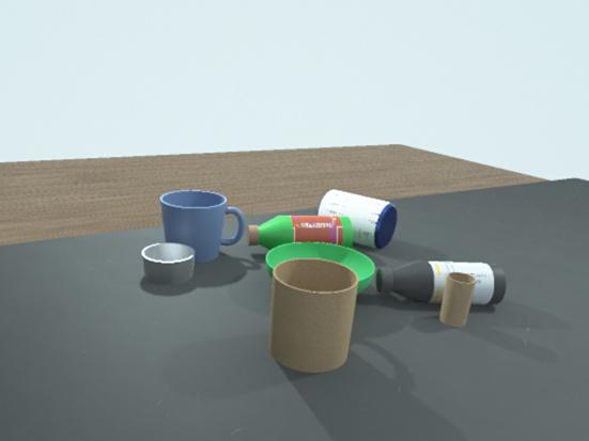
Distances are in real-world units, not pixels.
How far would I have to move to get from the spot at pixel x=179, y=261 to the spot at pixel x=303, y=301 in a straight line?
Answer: 22.6 cm.
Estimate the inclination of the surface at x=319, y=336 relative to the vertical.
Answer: 1 deg.
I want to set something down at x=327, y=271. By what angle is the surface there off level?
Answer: 90 deg.
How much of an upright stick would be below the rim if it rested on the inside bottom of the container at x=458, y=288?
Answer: 5.0 cm.
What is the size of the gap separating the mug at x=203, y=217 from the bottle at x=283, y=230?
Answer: 0.6 cm.
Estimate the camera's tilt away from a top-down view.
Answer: 72 deg.
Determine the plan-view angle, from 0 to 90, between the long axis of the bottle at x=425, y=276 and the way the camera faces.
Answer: 83 deg.
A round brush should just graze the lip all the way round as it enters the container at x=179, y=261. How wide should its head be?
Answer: 6.4 cm.
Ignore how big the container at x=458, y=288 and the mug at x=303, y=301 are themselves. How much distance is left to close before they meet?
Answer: 11.8 cm.
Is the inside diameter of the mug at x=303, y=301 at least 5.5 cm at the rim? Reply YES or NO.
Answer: YES.
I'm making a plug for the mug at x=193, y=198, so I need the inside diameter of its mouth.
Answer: 8.7 cm.
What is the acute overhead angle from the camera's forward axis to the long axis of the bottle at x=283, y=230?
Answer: 75 deg.
